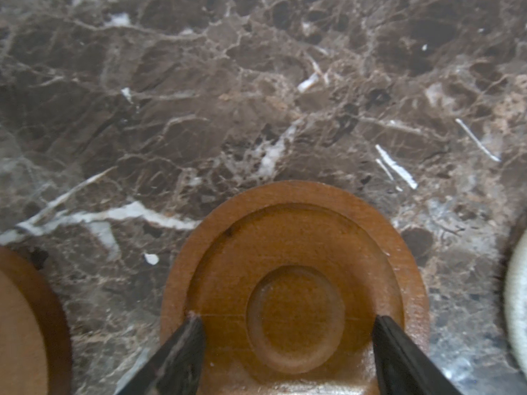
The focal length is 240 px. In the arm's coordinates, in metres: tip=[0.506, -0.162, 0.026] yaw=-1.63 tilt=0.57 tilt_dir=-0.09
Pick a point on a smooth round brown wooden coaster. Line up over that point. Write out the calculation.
Smooth round brown wooden coaster: pixel (9, 337)
Going straight down, the gripper lands at: (286, 328)
Error right in the image ≈ -0.109 m
Error up in the image ≈ -0.001 m
Image right, in the arm's axes = (cos(yaw), sin(yaw)) = (cos(-1.63), sin(-1.63)) = (-0.059, -0.998)
Image up, in the arm's axes = (-sin(yaw), cos(yaw)) = (0.998, -0.059)
Move = error right × image right + error up × image up = -0.109 × (-0.059, -0.998) + (-0.001) × (0.998, -0.059) = (0.005, 0.109) m
New position = tip + move = (0.506, -0.162) + (0.005, 0.109) = (0.511, -0.053) m
Distance to move = √(0.005² + 0.109²) = 0.109 m
Lined up before moving (within 0.02 m)? 0.109 ≥ 0.02, so no
